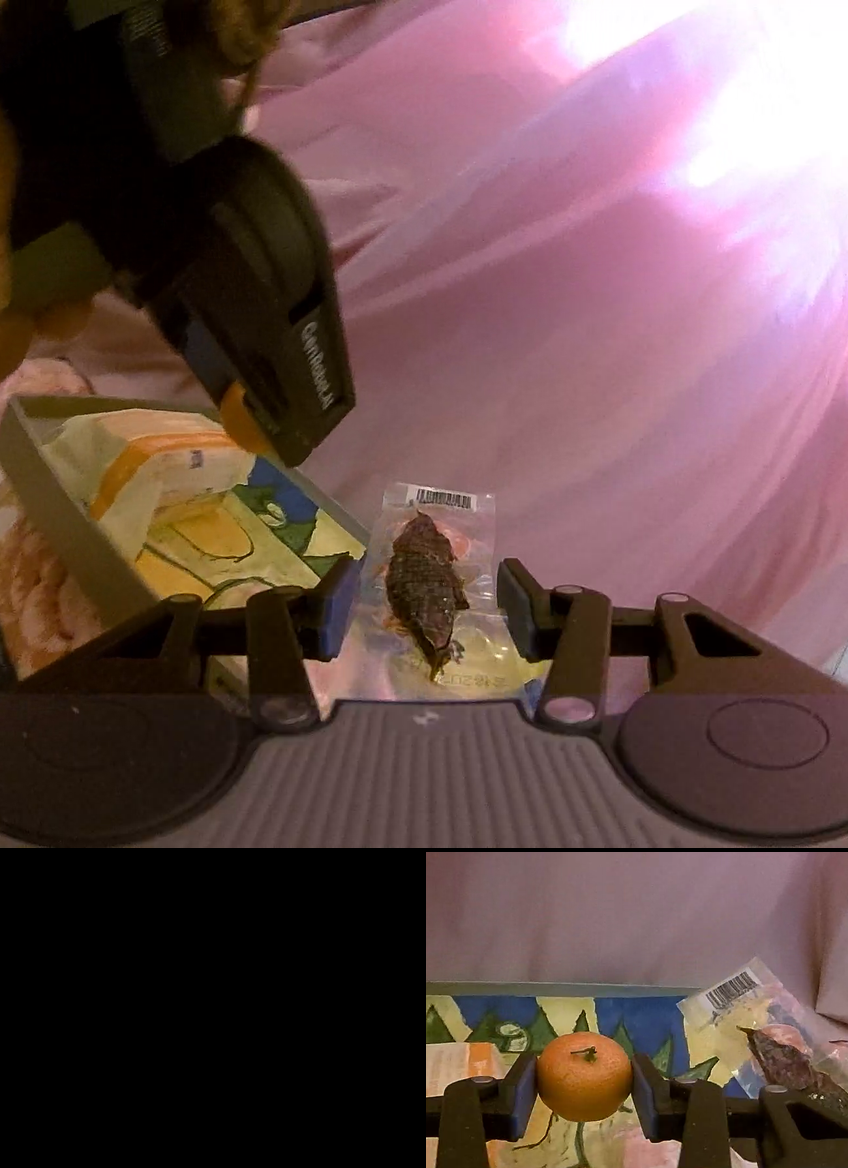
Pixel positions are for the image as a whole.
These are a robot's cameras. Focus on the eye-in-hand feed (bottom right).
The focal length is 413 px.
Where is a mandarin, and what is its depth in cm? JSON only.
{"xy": [584, 1076], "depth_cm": 13.8}
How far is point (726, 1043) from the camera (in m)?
0.370
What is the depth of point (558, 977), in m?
0.400
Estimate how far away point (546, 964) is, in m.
0.399
